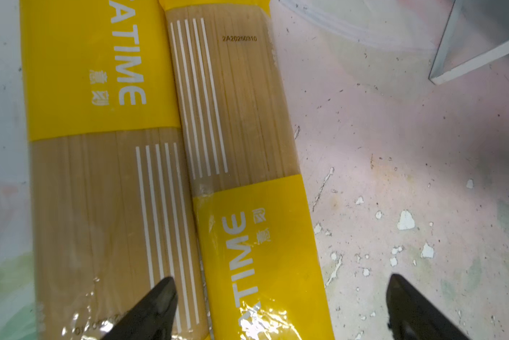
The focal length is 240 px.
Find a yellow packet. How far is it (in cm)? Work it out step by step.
Pixel: (266, 293)
Opposite edges: (188, 170), (296, 152)
Size in pixels = sqrt((296 - 188)^2 + (170 - 152)^2) = 109 px
Actual size ≈ 7.9 cm
Distance from the camera = focal length * actual size / size in pixels = 240 * 7.9 / 109 = 17.4 cm
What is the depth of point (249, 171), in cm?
17.6
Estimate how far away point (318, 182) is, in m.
0.217
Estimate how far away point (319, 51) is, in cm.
24.2
